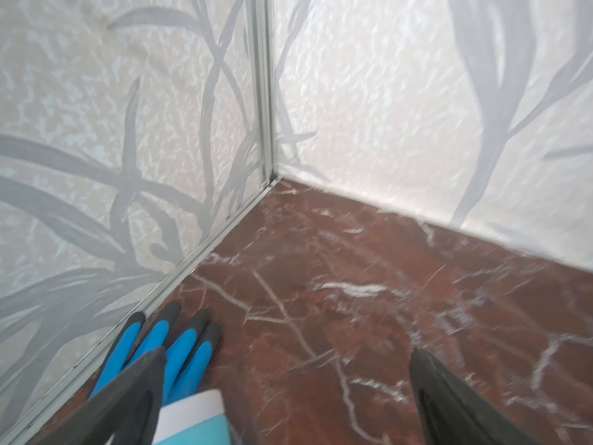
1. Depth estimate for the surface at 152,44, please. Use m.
0.284
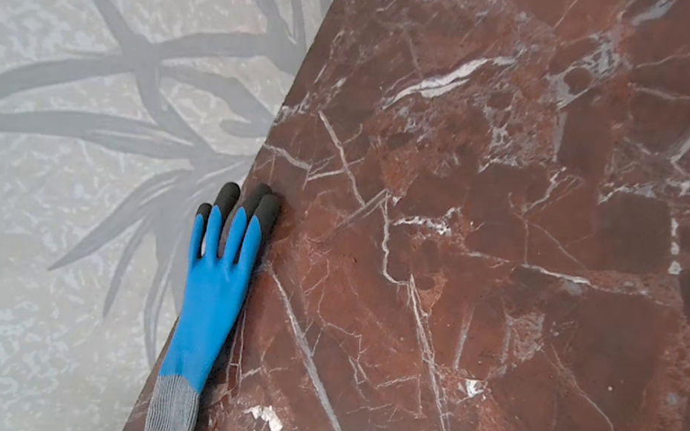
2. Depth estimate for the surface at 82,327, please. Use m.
0.589
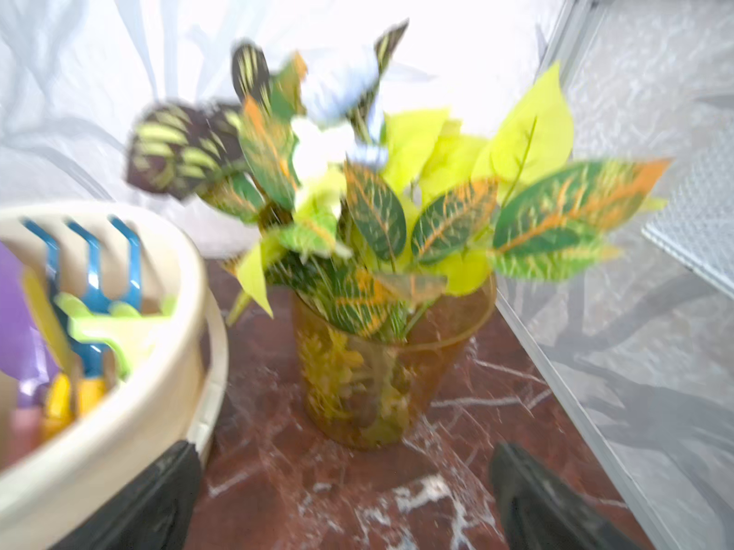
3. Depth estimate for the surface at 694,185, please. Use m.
0.211
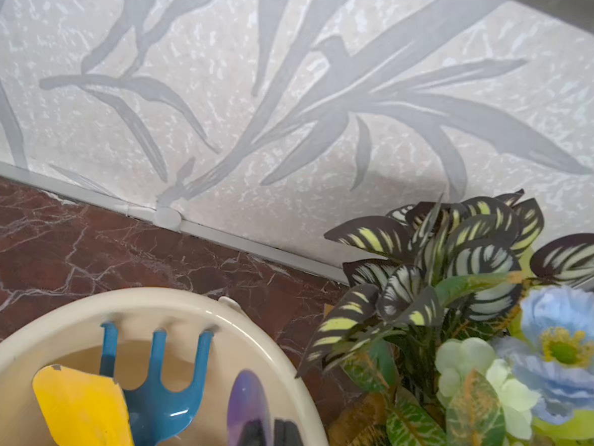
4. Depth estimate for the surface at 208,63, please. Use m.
0.345
